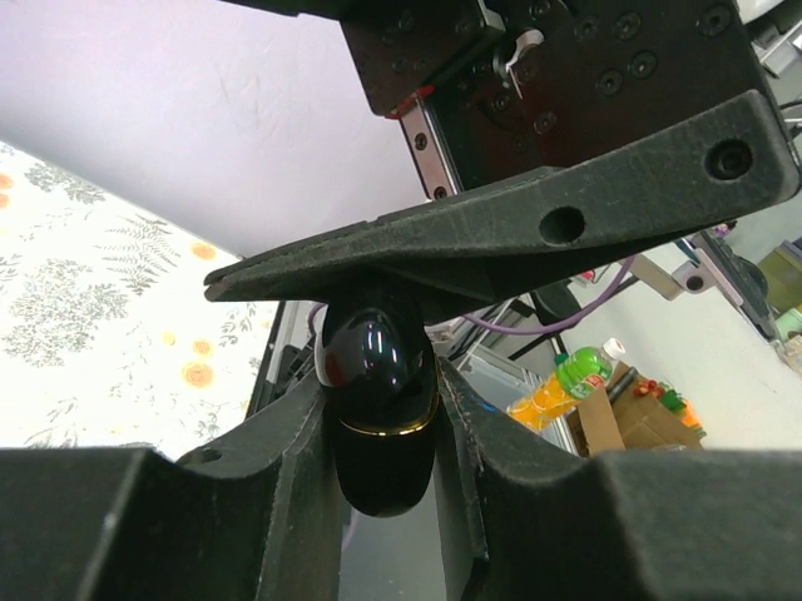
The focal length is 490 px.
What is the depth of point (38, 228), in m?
0.553
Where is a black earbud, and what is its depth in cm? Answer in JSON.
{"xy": [374, 356], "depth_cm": 10.3}
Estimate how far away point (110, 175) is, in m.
0.689
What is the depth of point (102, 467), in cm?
3.4
